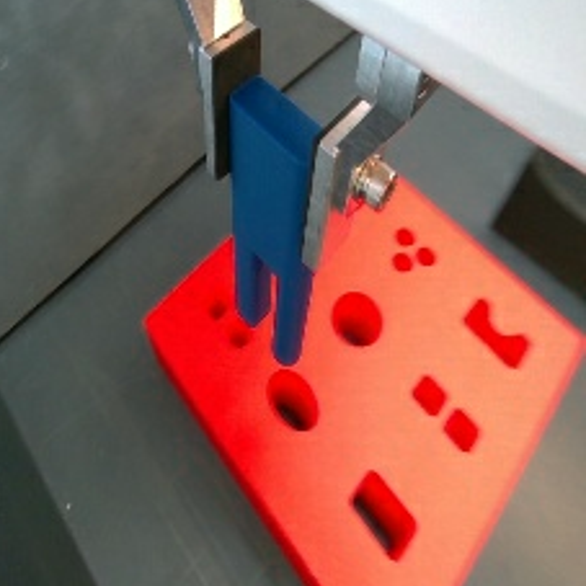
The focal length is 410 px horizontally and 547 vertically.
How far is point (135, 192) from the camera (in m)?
0.39
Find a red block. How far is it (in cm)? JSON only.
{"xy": [427, 380], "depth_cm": 28.2}
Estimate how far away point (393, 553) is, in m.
0.25
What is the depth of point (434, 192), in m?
0.41
